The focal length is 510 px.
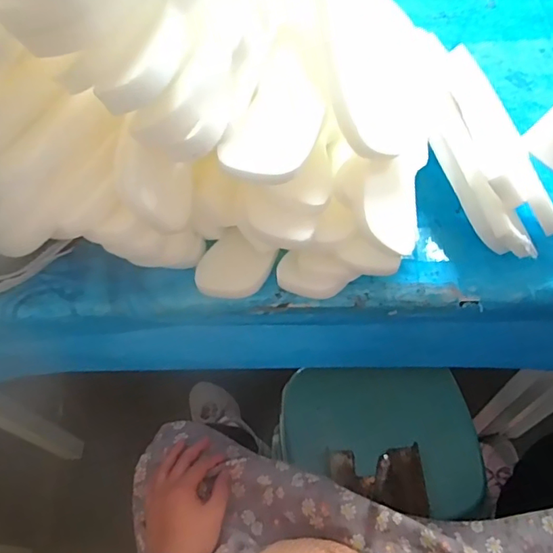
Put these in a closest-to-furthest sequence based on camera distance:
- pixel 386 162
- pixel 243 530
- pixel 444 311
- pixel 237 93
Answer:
pixel 237 93, pixel 386 162, pixel 444 311, pixel 243 530

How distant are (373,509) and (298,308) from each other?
261 mm

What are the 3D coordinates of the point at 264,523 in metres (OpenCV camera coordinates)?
(-0.013, 0.304, 0.635)

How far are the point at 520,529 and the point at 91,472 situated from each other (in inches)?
39.83

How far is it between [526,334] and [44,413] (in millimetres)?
1062

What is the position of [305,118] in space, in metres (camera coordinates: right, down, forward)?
(0.025, -0.131, 0.423)

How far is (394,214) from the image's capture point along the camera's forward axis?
46.4 cm

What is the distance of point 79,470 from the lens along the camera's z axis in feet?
4.127

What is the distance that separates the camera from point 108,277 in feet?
1.864

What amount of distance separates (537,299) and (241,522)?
1.405ft

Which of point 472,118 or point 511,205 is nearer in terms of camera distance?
point 511,205

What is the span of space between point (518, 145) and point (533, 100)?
20.0 cm

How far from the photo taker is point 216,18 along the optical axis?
38.8 centimetres

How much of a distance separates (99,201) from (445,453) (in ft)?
2.024

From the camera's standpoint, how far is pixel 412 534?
0.575m

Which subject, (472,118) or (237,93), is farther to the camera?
(472,118)

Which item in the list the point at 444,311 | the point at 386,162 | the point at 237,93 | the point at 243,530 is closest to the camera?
the point at 237,93

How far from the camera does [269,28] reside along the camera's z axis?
1.468ft

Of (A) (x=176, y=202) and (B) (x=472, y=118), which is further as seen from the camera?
(B) (x=472, y=118)

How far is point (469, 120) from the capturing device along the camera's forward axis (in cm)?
54.4

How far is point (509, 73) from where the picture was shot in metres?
0.688

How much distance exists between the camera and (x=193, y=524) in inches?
23.06

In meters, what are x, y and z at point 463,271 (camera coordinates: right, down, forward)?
(0.200, -0.006, 0.530)
